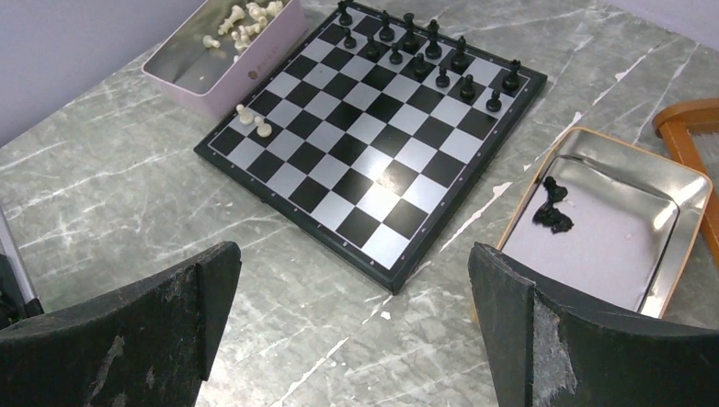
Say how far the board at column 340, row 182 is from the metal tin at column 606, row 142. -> 24.4cm
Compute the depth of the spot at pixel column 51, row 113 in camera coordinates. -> 56.5cm
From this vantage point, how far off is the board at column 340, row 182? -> 40.1cm
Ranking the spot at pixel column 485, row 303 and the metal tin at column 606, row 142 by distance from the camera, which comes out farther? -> the metal tin at column 606, row 142
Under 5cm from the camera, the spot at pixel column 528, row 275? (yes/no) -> no
